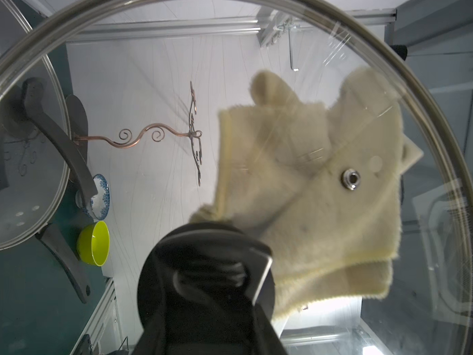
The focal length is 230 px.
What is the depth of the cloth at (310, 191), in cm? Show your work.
Real span ≈ 10.3 cm
Endpoints: (218, 169), (400, 213)
Span in pixels = sqrt((400 - 218)^2 + (213 - 169)^2) = 187 px
Depth = focal length * real span / span in pixels = 230 * 10.3 / 187 = 12.7 cm
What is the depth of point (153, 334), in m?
0.07
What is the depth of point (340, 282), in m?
0.12
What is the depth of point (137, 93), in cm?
66.3
